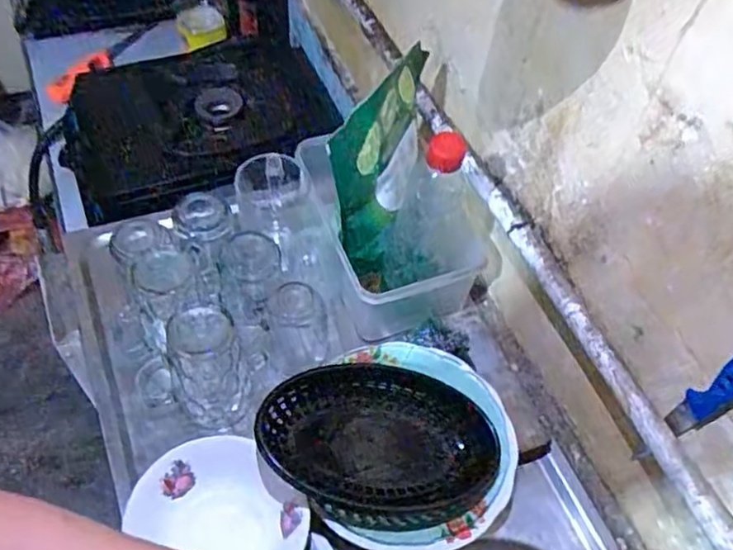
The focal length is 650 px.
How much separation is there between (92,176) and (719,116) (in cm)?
97.7

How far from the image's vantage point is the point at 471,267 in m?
0.669

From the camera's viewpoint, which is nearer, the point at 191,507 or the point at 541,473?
the point at 191,507

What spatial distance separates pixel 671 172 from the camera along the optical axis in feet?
1.588

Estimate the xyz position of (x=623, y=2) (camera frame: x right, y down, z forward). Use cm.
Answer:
(18.1, -18.7, 50.1)

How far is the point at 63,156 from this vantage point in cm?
111.1

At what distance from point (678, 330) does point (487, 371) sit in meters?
0.204

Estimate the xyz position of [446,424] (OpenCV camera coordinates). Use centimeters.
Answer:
(7.4, 14.1, 59.2)

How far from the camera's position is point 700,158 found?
1.507ft

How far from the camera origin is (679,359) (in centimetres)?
50.2

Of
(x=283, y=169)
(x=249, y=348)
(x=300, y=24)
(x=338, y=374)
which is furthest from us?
(x=300, y=24)

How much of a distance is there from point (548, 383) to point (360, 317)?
0.688ft

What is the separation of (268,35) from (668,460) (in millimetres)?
900

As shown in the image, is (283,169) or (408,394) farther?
(283,169)

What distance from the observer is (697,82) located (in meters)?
0.450

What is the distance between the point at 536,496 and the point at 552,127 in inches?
13.46

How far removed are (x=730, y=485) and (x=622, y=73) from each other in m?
0.315

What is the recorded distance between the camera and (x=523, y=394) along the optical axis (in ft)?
2.177

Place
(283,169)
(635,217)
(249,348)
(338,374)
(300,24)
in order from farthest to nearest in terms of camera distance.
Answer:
(300,24) → (283,169) → (249,348) → (338,374) → (635,217)

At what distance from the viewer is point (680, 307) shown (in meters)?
0.494

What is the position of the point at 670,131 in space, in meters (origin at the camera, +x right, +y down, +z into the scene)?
(0.211, -0.095, 0.480)

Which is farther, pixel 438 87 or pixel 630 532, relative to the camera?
pixel 438 87

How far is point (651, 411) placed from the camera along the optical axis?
52.3 cm
